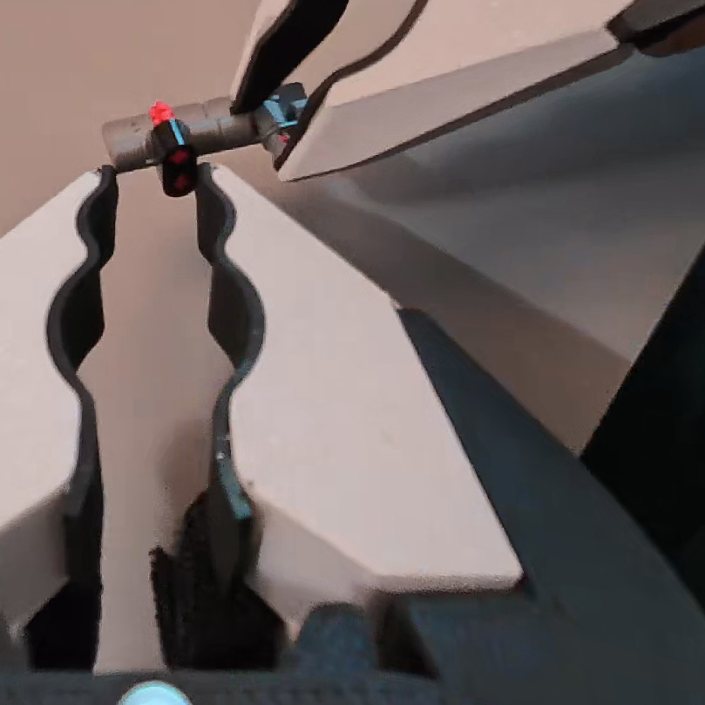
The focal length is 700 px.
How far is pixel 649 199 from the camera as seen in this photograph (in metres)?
0.191

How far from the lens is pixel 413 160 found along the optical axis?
189 millimetres

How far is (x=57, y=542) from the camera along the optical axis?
69mm

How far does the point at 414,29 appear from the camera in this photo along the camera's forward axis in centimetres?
11.5

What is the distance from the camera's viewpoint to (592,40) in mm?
105

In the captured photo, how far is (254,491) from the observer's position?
0.073 metres

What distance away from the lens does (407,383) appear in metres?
0.089
